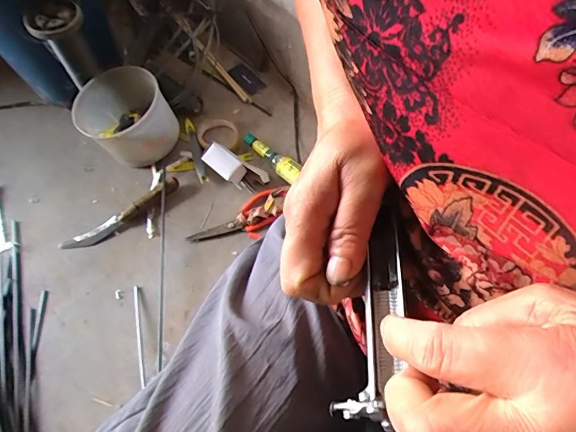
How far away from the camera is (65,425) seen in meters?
0.608

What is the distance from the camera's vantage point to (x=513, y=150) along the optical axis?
0.512 feet

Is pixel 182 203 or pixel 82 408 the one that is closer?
pixel 82 408

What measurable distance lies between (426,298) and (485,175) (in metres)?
0.105

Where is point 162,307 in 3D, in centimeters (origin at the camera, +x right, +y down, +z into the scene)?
(-19.9, 14.6, 66.1)

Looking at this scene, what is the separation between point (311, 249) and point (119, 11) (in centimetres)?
106.9

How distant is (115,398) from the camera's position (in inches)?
24.55

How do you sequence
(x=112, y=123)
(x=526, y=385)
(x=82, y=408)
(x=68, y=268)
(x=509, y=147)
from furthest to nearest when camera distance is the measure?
(x=112, y=123), (x=68, y=268), (x=82, y=408), (x=509, y=147), (x=526, y=385)

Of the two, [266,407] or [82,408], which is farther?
[82,408]

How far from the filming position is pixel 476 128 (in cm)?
15.9

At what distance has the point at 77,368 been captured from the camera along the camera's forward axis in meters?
0.646

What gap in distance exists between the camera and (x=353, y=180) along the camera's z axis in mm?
205

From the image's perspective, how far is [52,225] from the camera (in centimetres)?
76.5

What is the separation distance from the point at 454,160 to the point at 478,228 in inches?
1.37

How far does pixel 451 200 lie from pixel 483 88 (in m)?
0.052

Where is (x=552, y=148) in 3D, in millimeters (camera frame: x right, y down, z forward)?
(99, -25, 149)

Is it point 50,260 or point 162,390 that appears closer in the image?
point 162,390

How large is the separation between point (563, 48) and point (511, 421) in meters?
0.123

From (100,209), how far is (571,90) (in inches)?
30.68

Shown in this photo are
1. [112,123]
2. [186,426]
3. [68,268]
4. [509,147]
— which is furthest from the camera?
[112,123]

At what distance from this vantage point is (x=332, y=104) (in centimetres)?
25.1

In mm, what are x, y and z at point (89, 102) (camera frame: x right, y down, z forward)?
(-357, -205, 752)

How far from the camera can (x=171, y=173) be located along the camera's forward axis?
786mm
